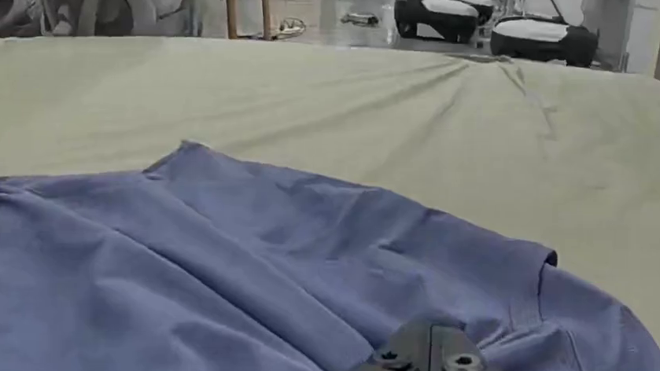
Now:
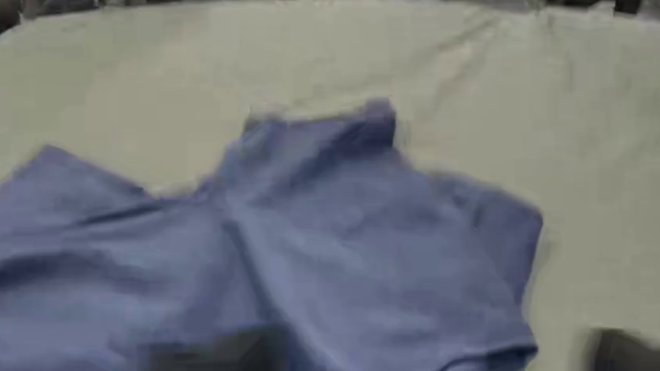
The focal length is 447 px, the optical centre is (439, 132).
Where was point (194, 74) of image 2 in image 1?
[143, 107]
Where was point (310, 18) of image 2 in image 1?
[275, 56]
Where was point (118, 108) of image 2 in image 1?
[57, 136]
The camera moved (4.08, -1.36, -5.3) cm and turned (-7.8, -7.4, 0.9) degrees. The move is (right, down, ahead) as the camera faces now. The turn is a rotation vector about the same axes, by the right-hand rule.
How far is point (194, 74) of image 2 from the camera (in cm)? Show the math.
In image 1: (143, 107)
Lens distortion: too large to triangulate
Depth ≈ 59.7 cm
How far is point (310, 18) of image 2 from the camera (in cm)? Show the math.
In image 1: (275, 56)
Lens distortion: too large to triangulate
Depth ≈ 84.9 cm
